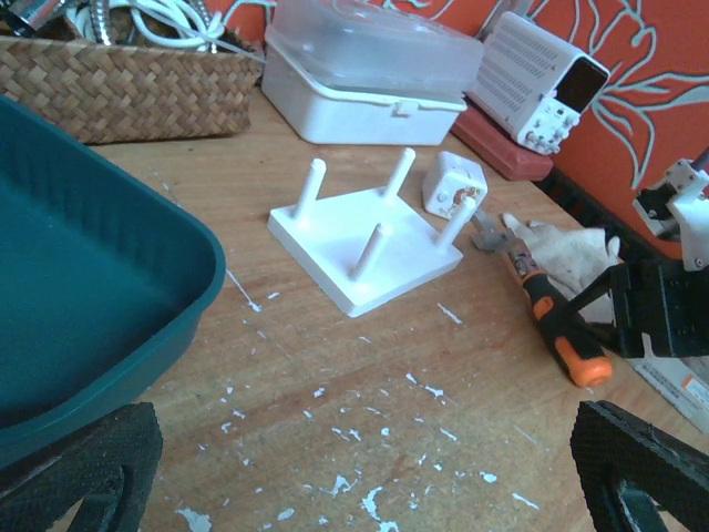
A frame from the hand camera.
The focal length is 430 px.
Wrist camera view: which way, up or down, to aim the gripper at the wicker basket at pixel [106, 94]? Up
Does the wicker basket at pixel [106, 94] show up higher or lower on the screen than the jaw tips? Higher
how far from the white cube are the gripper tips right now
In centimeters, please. 41.1 cm
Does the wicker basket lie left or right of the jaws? Left
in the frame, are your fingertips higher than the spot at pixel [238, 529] Yes
